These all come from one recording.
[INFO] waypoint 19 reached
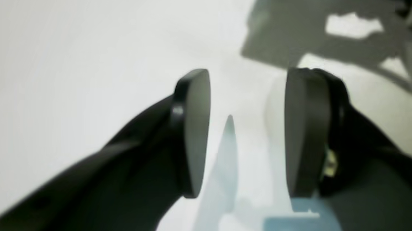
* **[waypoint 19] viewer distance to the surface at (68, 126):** 194 mm
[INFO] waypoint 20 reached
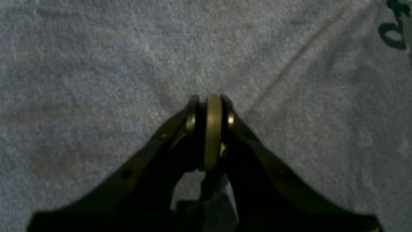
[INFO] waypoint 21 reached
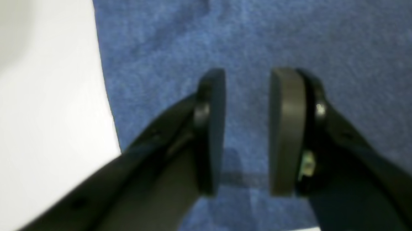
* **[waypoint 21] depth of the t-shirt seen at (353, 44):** 196 mm
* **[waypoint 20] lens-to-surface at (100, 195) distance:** 54 mm
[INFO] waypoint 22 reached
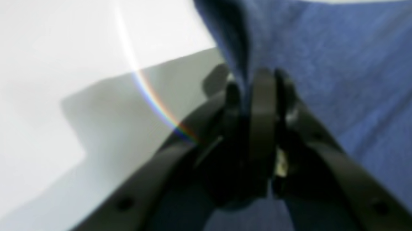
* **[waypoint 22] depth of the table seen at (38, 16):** 168 mm
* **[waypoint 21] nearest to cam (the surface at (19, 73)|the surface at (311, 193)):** The surface at (311, 193)
